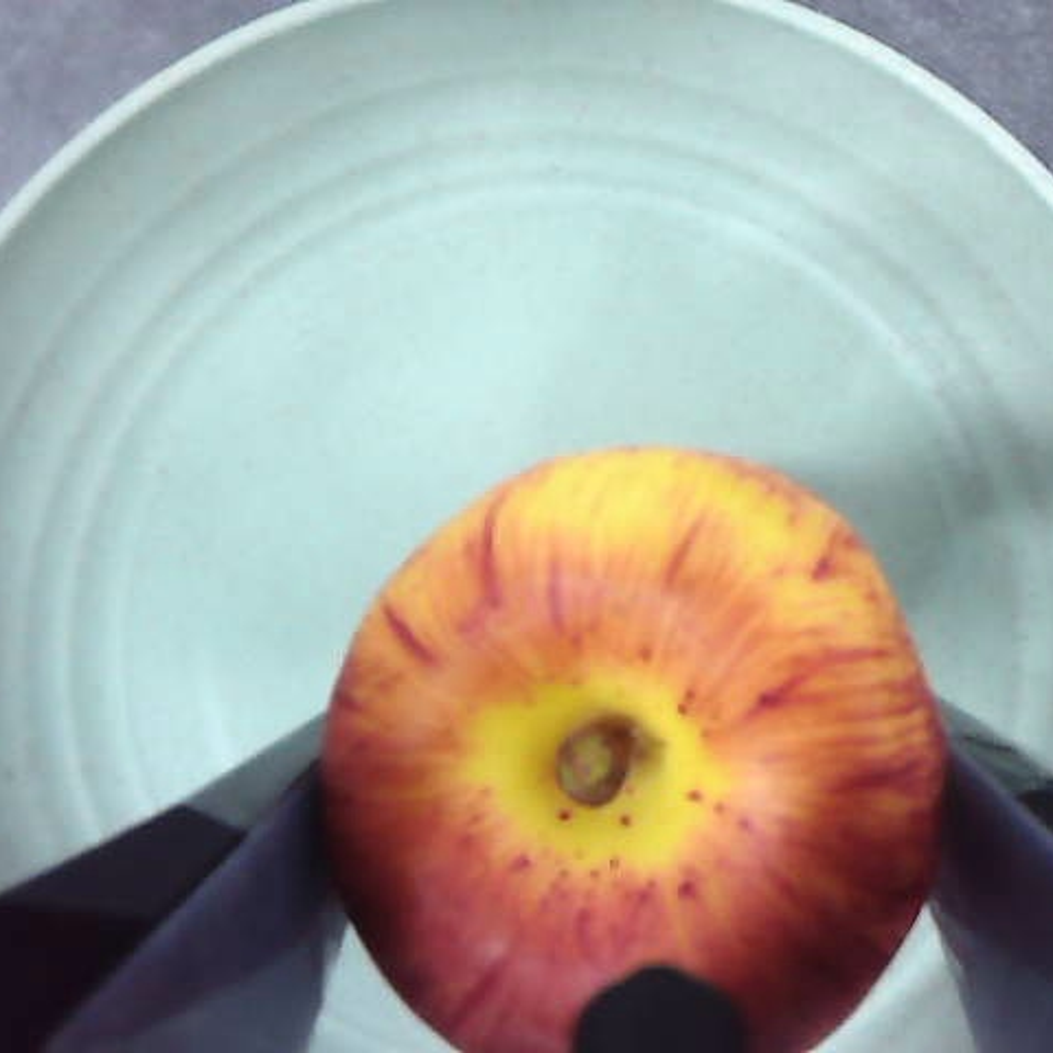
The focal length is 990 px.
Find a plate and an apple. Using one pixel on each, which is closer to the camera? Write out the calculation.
Plate: at (393, 253), depth ≈ 17.3 cm
Apple: at (637, 729), depth ≈ 9.4 cm
Comparison: 9.4 < 17.3
Closer to the camera: apple
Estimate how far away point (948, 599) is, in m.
0.161
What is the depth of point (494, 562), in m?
0.098
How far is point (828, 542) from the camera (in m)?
0.098
